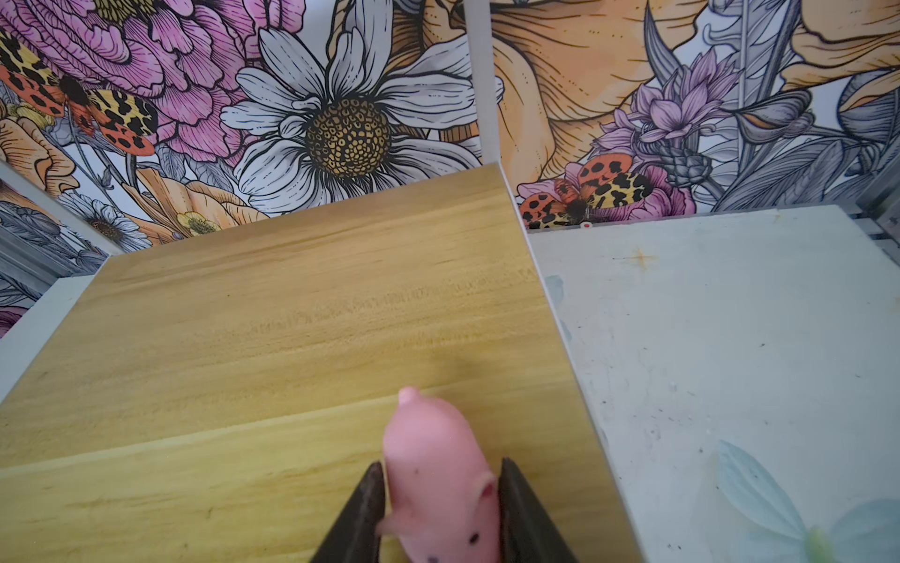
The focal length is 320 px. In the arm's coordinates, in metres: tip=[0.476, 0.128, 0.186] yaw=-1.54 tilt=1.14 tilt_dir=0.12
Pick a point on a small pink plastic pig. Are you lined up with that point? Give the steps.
Small pink plastic pig: pixel (428, 429)
Spot straight below the gripper: (438, 477)
Offset right in the image: about 0.001 m
Offset up in the image: about 0.008 m
Image right, in the arm's axes = (cos(yaw), sin(yaw)) = (cos(-1.54), sin(-1.54)) = (0.031, -1.000)
Image up, in the arm's axes = (-sin(yaw), cos(yaw)) = (1.000, 0.031)
Move = offset right * image right + offset up * image up = 0.001 * (0.031, -1.000) + 0.008 * (1.000, 0.031) = (0.008, -0.001) m
Target = tip + move = (0.476, 0.128) + (0.008, -0.001) = (0.484, 0.127) m
Length of the move = sqrt(0.008^2 + (-0.001)^2) = 0.008 m
Lined up (within 0.02 m)? 0.008 < 0.02, so yes
